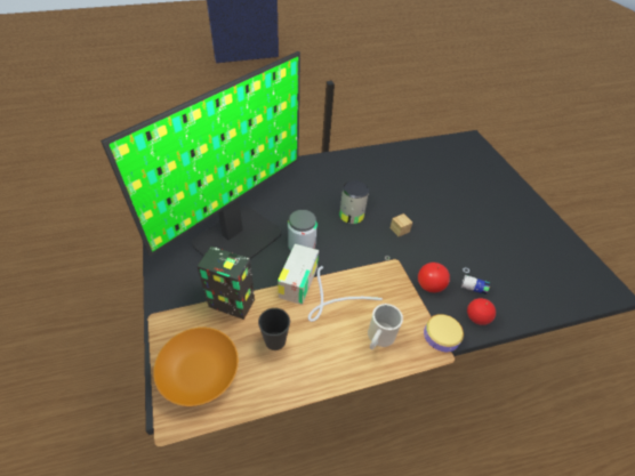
the jar at (302, 230) distance from viewpoint (metres) ... 1.046
the box at (298, 274) camera range (metres) ... 0.982
depth of the monitor at (211, 161) (metres) ... 0.910
